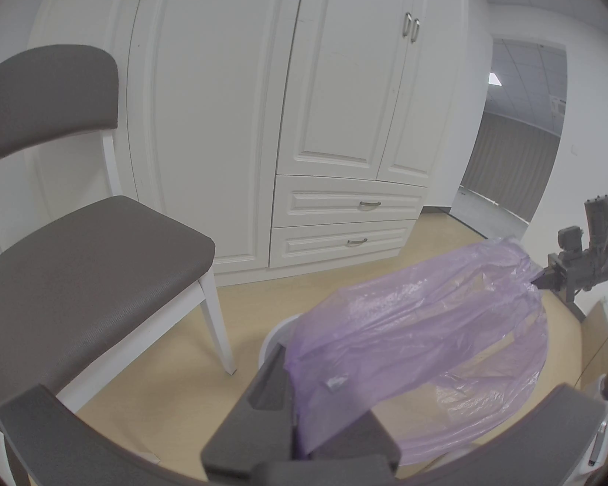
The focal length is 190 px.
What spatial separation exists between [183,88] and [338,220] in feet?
2.13

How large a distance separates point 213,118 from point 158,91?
0.506 ft

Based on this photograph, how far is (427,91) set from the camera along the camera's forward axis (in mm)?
541

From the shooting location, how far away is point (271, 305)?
69.0 centimetres

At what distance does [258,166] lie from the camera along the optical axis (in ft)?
1.67

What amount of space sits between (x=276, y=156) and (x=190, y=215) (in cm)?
30.2

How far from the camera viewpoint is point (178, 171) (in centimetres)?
42.8

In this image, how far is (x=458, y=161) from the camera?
1704 mm

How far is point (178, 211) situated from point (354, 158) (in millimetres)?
582

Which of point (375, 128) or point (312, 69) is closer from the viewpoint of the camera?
point (312, 69)

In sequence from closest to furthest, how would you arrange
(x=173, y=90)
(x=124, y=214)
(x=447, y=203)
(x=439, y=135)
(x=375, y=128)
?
(x=124, y=214), (x=173, y=90), (x=375, y=128), (x=439, y=135), (x=447, y=203)

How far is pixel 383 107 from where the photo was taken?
53.4cm

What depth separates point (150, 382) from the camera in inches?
14.30

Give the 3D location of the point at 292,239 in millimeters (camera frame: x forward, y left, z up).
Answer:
(707, 43, 14)

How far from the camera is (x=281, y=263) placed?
75.8 centimetres

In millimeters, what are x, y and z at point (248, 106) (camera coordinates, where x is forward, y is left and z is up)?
(407, 140, 343)

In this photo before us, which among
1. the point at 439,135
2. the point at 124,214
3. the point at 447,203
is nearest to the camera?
the point at 124,214

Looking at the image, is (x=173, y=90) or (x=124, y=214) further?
(x=173, y=90)

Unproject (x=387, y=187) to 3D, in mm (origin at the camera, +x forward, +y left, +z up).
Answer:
(740, -348, 229)

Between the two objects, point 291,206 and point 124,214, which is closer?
point 124,214

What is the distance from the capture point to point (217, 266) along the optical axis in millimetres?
652

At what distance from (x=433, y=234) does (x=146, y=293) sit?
73.01 inches

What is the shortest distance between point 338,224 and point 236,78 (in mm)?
594
